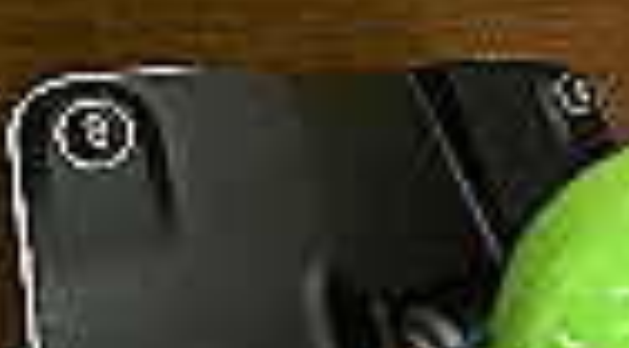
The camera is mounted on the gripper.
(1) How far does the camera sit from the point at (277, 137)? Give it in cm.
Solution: Somewhere near 53.7 centimetres.
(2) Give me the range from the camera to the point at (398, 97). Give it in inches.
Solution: 26.7 inches from the camera.
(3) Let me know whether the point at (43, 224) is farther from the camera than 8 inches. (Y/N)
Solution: Y
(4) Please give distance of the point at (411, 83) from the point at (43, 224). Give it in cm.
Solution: Straight line: 41.1 centimetres.
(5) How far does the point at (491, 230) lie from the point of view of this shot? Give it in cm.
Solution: About 61.7 centimetres from the camera.
